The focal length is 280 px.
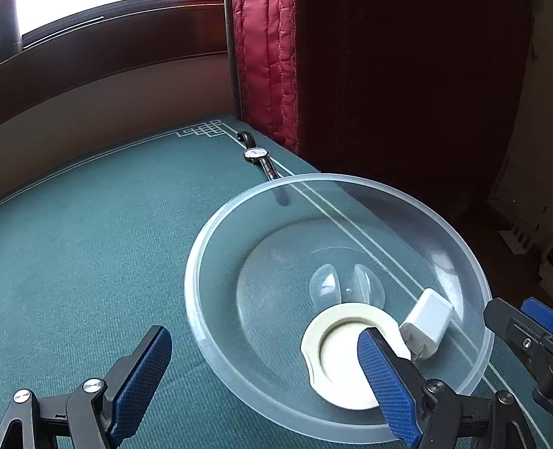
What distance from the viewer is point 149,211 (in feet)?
0.88

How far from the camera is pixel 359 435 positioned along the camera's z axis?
0.311ft

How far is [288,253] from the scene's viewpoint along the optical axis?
23.0 cm

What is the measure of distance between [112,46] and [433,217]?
1.780ft

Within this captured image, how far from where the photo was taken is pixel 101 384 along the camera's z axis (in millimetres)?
60

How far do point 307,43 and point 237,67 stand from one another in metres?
0.17

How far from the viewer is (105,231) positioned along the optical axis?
241 millimetres

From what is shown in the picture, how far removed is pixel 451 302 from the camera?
0.19 meters

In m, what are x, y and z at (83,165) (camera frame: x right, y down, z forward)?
(-0.306, -0.105, 0.354)

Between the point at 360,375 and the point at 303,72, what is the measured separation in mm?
326

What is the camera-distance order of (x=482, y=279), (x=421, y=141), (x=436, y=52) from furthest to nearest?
(x=421, y=141) → (x=436, y=52) → (x=482, y=279)

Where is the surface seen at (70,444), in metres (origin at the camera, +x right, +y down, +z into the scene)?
(-0.131, 0.135, 0.092)

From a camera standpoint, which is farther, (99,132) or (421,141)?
(421,141)

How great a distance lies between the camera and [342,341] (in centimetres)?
14.8

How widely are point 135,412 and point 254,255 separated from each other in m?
0.17

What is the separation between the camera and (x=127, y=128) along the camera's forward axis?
0.44 meters

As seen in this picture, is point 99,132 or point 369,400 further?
point 99,132

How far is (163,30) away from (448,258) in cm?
55.2

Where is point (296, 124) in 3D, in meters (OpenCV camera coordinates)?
(0.028, -0.135, 0.351)

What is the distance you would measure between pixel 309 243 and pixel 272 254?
0.04 meters

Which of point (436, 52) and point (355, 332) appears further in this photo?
point (436, 52)

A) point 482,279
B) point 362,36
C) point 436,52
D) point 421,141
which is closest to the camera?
point 482,279

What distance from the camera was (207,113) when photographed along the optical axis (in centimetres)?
50.8
